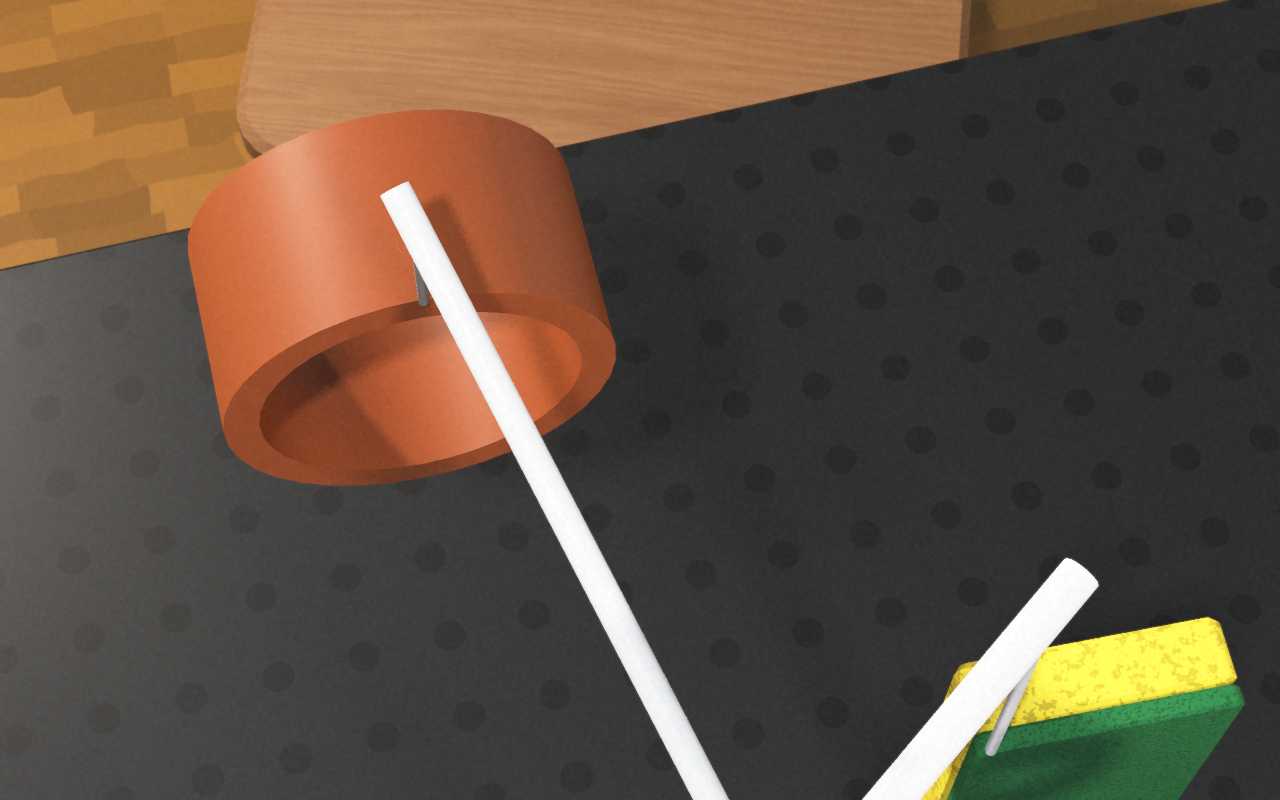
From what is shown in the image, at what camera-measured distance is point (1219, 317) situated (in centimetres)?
98.8

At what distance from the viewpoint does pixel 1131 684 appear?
2.170ft

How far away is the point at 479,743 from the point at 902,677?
15.2cm

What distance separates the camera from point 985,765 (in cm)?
66.3

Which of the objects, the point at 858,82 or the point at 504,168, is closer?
the point at 504,168

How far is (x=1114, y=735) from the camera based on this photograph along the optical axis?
0.662 metres

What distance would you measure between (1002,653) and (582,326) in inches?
4.74

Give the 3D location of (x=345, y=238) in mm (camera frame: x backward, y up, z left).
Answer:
(-567, 35, 64)

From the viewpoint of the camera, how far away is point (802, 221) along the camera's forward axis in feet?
3.290

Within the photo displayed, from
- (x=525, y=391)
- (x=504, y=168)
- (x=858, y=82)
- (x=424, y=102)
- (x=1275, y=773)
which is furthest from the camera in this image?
(x=424, y=102)

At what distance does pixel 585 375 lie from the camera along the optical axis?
2.010ft

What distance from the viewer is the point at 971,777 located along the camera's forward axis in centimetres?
67.1

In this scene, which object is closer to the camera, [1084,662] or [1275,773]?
[1084,662]

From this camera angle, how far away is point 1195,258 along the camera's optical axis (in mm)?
999

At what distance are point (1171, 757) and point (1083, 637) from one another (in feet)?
0.785

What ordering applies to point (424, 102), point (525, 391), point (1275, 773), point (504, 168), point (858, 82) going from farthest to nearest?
point (424, 102) > point (858, 82) > point (1275, 773) > point (525, 391) > point (504, 168)

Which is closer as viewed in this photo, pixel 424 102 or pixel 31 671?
pixel 31 671

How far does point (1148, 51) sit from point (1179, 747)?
0.428m

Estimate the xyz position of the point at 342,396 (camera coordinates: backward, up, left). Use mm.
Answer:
(-637, 1, 73)

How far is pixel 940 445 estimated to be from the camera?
96.3cm

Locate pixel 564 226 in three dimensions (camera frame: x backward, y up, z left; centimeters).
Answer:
(-59.3, 4.0, 1.7)

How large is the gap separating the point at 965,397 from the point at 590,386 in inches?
14.85

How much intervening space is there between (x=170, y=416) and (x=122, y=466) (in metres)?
0.026
